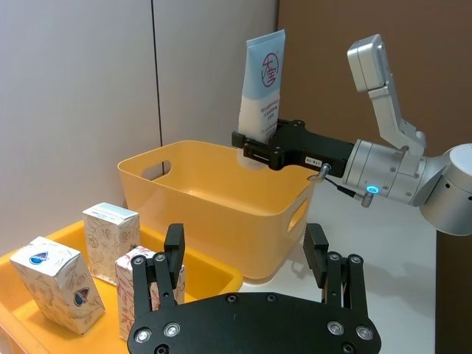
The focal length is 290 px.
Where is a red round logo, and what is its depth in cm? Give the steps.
Location: (269, 71)
Edge pixels: (267, 86), (272, 53)
Span in the image = sqrt((272 - 267)^2 + (86 - 53)^2) = 33 px
True span ≈ 3.7 cm
Depth = focal length * true span / span in the image = 290 * 3.7 / 33 = 32.5 cm
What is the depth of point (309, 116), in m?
0.849
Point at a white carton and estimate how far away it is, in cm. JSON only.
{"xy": [53, 271], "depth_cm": 26.8}
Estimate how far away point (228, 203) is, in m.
0.611
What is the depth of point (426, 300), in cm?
39.6
